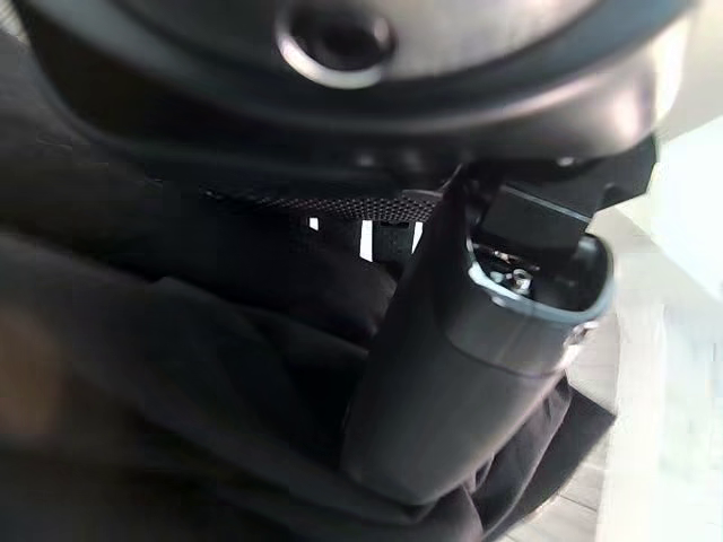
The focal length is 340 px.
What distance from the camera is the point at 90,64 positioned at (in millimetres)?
49

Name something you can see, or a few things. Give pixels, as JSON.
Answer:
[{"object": "black cloth", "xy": [171, 374]}]

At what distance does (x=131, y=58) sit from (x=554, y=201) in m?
0.075

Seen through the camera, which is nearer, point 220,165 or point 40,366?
point 220,165

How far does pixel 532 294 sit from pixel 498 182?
26 mm

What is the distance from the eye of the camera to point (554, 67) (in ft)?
0.146

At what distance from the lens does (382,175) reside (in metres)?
0.069

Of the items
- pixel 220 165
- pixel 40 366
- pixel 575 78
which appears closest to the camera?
pixel 575 78

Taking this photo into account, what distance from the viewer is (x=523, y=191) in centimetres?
6.8

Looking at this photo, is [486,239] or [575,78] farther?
[486,239]

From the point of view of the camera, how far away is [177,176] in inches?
2.79

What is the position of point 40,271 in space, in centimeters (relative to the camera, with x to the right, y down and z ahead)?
(-10.2, -0.4, 10.2)

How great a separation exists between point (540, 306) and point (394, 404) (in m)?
0.046

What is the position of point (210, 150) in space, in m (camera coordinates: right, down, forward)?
(-0.031, -0.025, 0.063)

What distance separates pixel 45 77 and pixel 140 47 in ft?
0.048

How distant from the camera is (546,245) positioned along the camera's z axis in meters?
0.072

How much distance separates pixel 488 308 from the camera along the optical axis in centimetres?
6.9

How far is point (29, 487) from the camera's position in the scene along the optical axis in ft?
0.282
